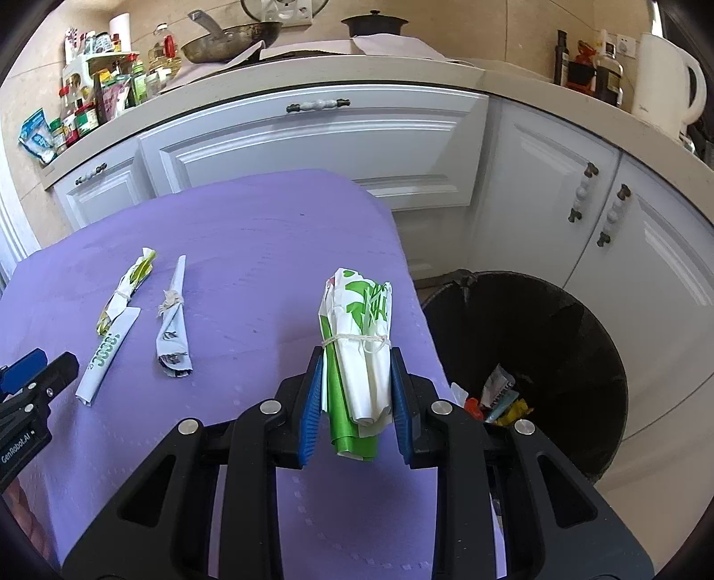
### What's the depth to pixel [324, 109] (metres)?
0.430 m, roughly.

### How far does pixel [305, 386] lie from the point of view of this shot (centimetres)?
8.6 cm, roughly.

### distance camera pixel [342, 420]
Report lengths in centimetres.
It's about 9.0 cm away.

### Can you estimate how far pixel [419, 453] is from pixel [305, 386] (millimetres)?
It comes to 43 mm.

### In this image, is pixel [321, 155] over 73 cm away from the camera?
no

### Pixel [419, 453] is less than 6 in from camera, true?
yes

